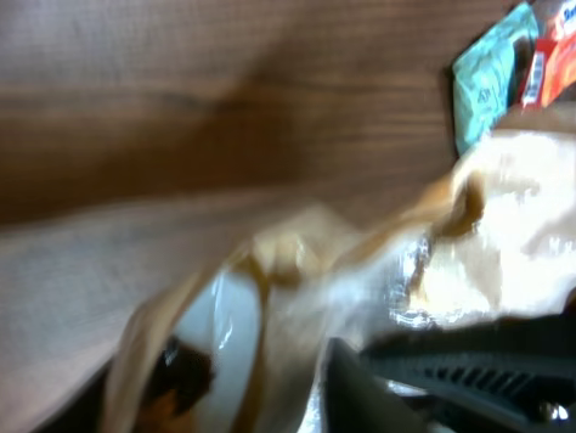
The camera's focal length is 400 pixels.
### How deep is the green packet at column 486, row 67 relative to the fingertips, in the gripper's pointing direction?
21.7 cm.

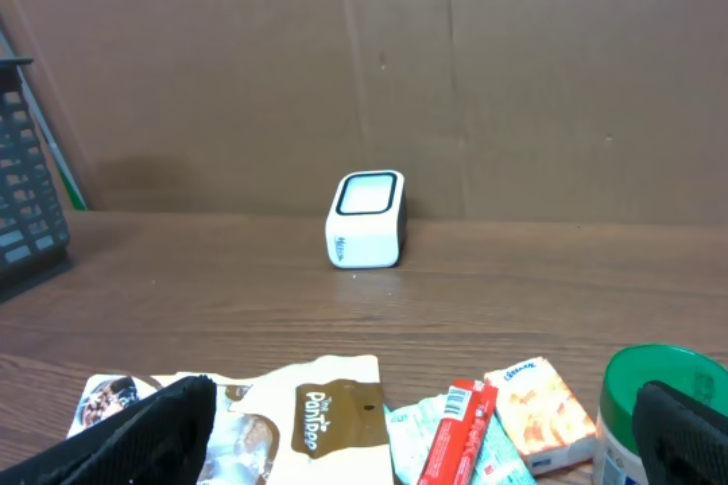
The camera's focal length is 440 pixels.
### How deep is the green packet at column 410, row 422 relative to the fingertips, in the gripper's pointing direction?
14.5 cm.

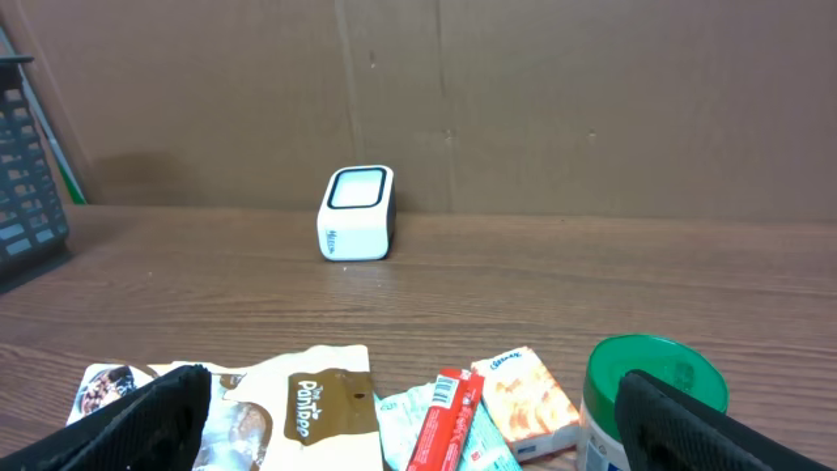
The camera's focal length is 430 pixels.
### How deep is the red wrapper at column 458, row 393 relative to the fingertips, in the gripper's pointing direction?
14.6 cm.

